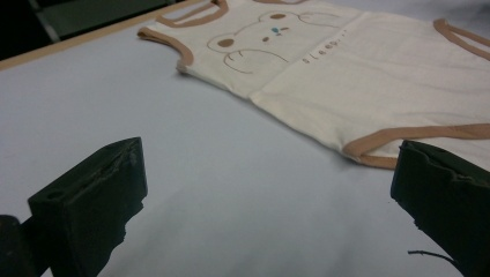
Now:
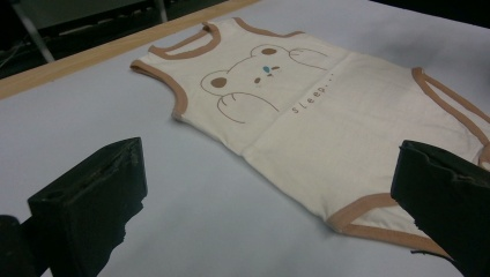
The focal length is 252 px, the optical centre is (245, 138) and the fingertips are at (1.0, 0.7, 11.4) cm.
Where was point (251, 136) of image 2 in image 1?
[258, 83]
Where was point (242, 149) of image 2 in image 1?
[248, 92]
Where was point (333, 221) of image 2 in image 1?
[349, 148]
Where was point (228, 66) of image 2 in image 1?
[235, 29]
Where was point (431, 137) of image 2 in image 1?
[459, 77]
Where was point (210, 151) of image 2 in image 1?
[216, 98]
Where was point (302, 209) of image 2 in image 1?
[314, 143]
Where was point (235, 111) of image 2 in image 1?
[242, 64]
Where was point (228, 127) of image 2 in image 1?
[235, 77]
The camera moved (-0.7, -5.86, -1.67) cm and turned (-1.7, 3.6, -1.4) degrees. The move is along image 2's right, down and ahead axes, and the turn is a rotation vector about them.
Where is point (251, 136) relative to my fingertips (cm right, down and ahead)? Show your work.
Match in image 1: (258, 83)
Lens distortion: small
Without the rotation = (258, 83) rotated by (1.7, -3.6, 1.4) degrees = (244, 75)
Parallax in y = 75 - 136 = -61 px
Pixels from centre = 75 - 138 = -63 px
Depth = (focal length · move down - pixels from centre · move ahead) / parallax = (252 · (-5.86) - (-63) · (-1.67)) / (-61) = (-1476.72 - 105.21) / (-61) = -1581.93 / (-61) = 25.9 cm
Right of the camera = (x - centre x) · depth / focal length = (251 - 245) · 25.9 / 252 = 0.6 cm
Down from the camera = (y - centre y) · depth / focal length = (136 - 138) · 25.9 / 252 = -0.2 cm
From the fingertips = (right, down, depth) - fingertips = (0.6, -0.2, 25.9) - (1.0, 0.7, 11.4) = (-0.4, -0.9, 14.5) cm
Would the fingertips close on that exact spot? no
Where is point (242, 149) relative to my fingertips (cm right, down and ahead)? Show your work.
Match in image 1: (248, 92)
Lens distortion: small
Without the rotation = (248, 92) rotated by (1.7, -3.6, 1.4) degrees = (233, 84)
Parallax in y = 84 - 149 = -65 px
Pixels from centre = 84 - 138 = -54 px
Depth = (focal length · move down - pixels from centre · move ahead) / parallax = (252 · (-5.86) - (-54) · (-1.67)) / (-65) = (-1476.72 - 90.18) / (-65) = -1566.9 / (-65) = 24.1 cm
Right of the camera = (x - centre x) · depth / focal length = (242 - 245) · 24.1 / 252 = -0.3 cm
Down from the camera = (y - centre y) · depth / focal length = (149 - 138) · 24.1 / 252 = 1.1 cm
From the fingertips = (right, down, depth) - fingertips = (-0.3, 1.1, 24.1) - (1.0, 0.7, 11.4) = (-1.3, 0.4, 12.7) cm
Would the fingertips close on that exact spot? no
